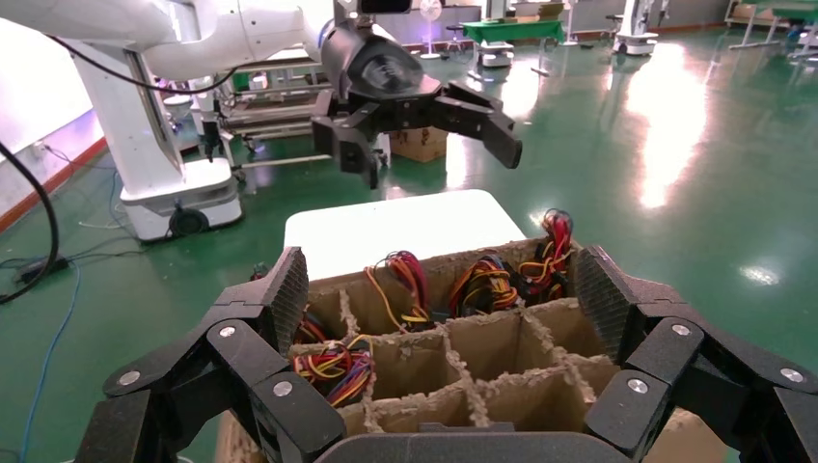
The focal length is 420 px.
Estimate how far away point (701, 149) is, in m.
3.05
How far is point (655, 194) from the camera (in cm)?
253.5
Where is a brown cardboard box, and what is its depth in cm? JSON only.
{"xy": [419, 144], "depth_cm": 289.7}
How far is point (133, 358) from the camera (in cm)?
165.4
